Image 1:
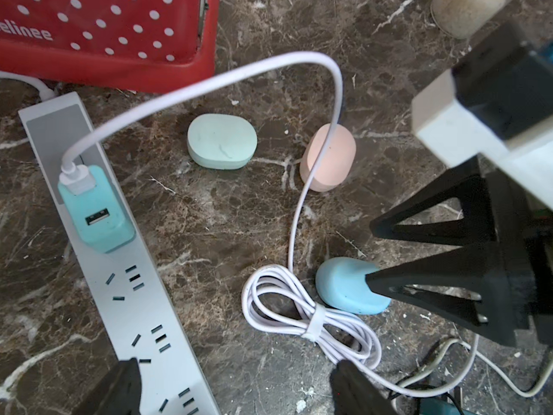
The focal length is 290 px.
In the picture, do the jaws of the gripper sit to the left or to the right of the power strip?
right
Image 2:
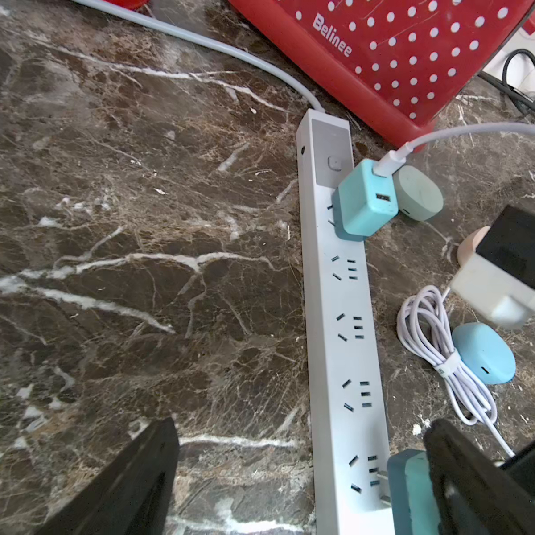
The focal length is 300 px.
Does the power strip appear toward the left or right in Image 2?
right
